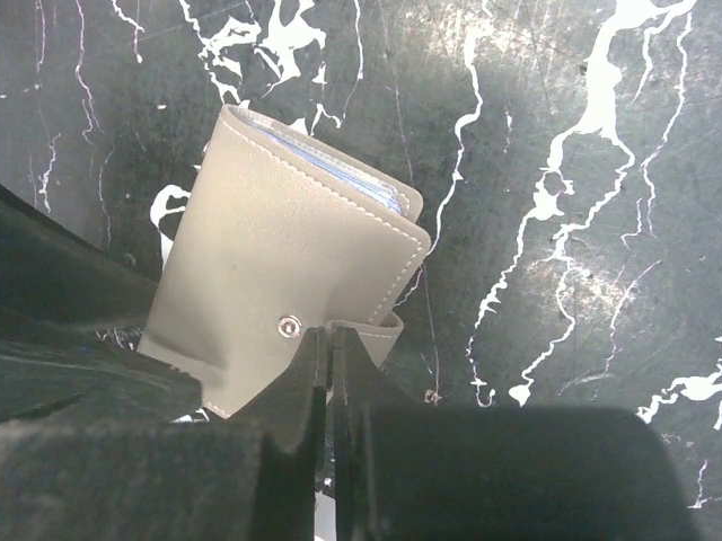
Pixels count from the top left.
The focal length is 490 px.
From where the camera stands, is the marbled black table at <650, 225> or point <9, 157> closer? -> marbled black table at <650, 225>
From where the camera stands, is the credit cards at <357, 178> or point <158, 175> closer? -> credit cards at <357, 178>
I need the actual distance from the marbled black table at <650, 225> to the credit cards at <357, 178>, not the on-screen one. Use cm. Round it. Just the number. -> 9
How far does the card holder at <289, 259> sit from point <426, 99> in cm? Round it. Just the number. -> 7
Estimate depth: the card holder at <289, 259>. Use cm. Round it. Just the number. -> 15
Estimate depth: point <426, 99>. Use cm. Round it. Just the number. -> 15
